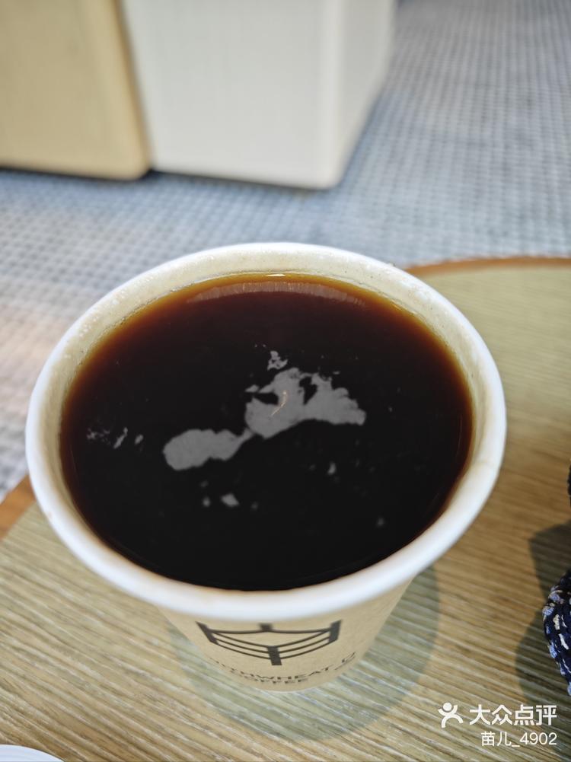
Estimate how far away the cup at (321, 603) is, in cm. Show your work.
Edge pixels: (99, 300), (441, 557)
Physical size: about 11.2 cm
Apparent size = sqrt((441 - 99)^2 + (557 - 300)^2) = 428 px
Focal length: about 510 px
Distance = focal length * physical size / apparent size = 510 * 11.2 / 428 = 13.3 cm
